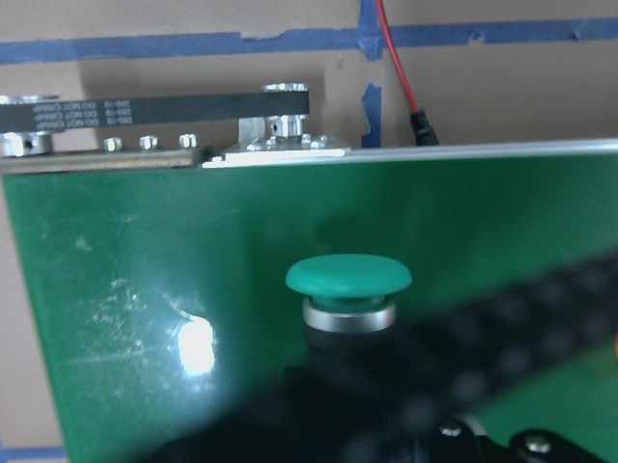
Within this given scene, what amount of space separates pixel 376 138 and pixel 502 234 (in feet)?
0.283

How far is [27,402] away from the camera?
0.911ft

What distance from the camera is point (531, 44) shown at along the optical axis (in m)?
0.222

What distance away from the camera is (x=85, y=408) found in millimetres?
194

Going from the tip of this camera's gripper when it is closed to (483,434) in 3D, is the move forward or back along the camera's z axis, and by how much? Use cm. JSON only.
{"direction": "back", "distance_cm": 3.9}

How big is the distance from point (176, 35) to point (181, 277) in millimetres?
121

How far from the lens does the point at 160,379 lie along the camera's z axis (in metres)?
0.191

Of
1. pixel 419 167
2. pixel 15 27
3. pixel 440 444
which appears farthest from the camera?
pixel 15 27

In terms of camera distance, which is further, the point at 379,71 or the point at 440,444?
the point at 379,71

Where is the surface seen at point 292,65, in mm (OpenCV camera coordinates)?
(-10, -84, 222)

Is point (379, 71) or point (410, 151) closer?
point (410, 151)

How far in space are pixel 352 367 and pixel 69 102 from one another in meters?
0.139

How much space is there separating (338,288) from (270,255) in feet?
0.112

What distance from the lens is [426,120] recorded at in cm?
22.9

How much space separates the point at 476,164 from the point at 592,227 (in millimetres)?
56

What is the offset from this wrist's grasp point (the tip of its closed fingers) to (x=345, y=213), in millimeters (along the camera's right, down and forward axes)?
(0, -65, 12)

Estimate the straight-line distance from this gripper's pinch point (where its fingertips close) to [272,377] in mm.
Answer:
43

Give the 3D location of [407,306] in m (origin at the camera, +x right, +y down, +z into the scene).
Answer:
(0.039, 0.030, 0.184)

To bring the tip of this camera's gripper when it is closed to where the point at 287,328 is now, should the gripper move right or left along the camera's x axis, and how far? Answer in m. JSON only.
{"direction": "left", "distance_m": 0.023}

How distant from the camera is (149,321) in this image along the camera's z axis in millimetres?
183

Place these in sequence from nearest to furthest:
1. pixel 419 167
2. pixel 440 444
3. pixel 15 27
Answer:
pixel 440 444, pixel 419 167, pixel 15 27

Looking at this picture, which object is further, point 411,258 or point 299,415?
point 411,258

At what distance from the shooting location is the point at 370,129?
0.232m

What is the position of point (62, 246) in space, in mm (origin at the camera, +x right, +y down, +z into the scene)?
(-96, 5, 172)

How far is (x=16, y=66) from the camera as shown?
0.220 metres

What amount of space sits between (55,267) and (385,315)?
128 mm

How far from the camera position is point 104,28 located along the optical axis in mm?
216
